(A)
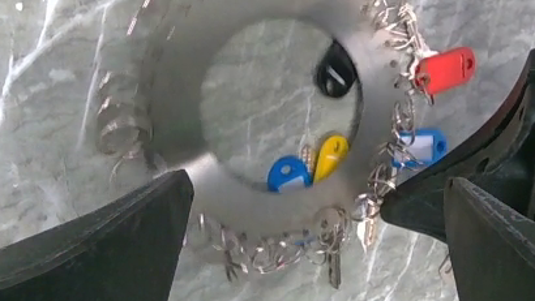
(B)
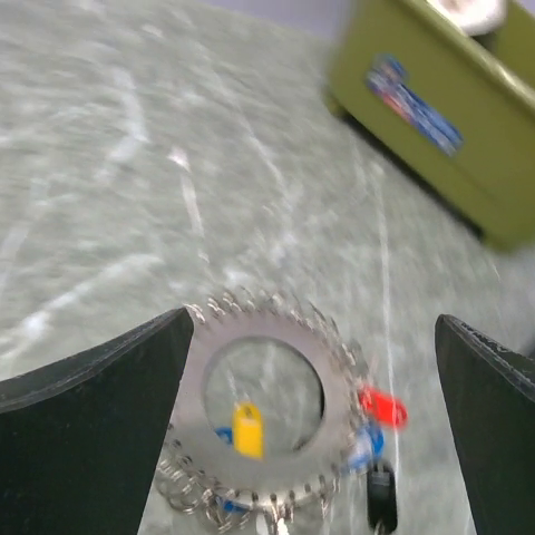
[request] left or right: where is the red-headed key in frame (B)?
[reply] right
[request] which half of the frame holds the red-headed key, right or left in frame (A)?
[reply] right
